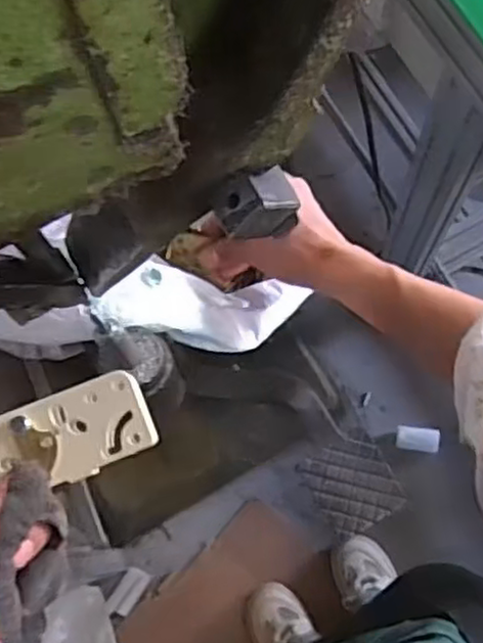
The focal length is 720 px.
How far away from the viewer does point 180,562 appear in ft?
4.369

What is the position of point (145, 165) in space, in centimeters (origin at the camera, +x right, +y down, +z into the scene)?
(-2.5, -4.1, 19.1)

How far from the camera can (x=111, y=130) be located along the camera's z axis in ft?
0.562

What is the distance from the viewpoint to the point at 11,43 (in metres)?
0.134

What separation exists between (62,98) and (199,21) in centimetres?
6.6

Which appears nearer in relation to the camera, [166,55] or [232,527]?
[166,55]

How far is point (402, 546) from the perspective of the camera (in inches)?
51.16

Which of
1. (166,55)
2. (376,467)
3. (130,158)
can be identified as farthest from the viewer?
(376,467)

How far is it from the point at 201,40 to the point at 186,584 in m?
1.252

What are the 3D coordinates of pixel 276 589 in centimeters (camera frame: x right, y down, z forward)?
(6.5, 47.7, 128.3)

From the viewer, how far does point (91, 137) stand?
0.170 metres

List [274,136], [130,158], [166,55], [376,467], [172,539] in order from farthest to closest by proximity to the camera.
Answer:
[172,539], [376,467], [274,136], [130,158], [166,55]

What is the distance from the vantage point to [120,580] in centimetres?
131.6

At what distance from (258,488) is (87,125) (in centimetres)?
123.3

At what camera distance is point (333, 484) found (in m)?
1.216

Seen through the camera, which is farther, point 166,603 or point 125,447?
point 166,603

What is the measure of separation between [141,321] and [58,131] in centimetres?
30.4

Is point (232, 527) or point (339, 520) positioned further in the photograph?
point (232, 527)

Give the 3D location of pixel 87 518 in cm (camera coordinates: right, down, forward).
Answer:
(-25.0, 32.4, 121.5)

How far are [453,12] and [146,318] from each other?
46.5 cm

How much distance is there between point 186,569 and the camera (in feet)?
4.365

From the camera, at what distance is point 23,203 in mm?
179

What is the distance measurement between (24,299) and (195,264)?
0.259m
